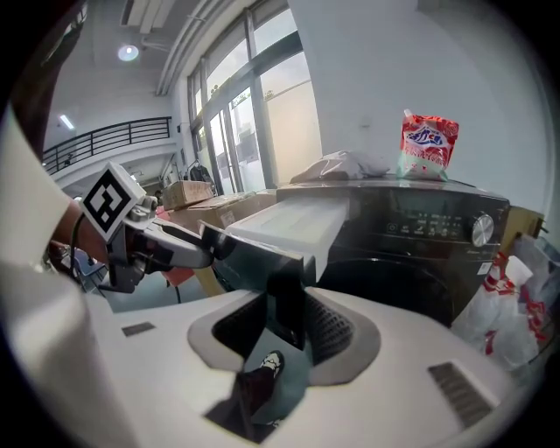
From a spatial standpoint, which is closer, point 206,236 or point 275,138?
point 206,236

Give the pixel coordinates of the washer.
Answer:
(412, 229)

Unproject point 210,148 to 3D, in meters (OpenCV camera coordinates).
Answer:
(-1.654, -1.634, 2.456)

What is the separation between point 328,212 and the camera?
7.66 inches

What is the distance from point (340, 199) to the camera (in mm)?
267

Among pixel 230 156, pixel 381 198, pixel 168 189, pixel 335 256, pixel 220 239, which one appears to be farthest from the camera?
pixel 230 156

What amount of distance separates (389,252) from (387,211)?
87 millimetres

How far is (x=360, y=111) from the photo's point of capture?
2.449 ft

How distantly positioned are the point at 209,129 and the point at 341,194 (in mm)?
3351

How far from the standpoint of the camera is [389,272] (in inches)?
8.19

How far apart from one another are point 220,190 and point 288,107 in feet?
7.143

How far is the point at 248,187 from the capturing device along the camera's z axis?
2281mm

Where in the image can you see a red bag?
(428,144)

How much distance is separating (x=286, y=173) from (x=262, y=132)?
706mm

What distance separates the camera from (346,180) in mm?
375

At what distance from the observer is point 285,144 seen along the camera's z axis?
1.564m

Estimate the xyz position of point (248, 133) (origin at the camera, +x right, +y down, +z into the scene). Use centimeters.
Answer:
(-57.2, -139.5, 180.1)

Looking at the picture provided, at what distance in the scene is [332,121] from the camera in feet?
2.948

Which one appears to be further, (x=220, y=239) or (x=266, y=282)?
(x=220, y=239)
